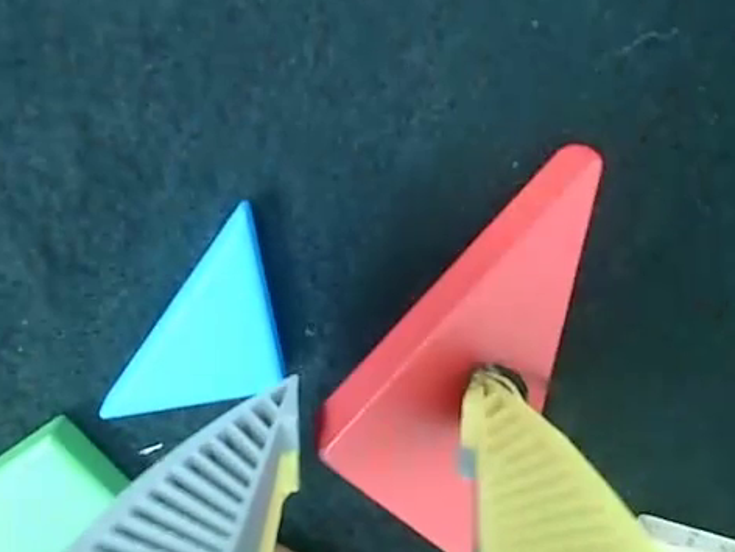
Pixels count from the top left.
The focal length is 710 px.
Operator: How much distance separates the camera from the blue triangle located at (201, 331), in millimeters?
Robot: 116mm
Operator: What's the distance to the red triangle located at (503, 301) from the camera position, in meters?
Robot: 0.116m
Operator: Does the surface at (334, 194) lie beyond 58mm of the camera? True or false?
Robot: true
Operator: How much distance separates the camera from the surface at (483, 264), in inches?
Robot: 4.4in
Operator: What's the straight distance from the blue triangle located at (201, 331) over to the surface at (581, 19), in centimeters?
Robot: 7.4cm
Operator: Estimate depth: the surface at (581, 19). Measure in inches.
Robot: 3.9in
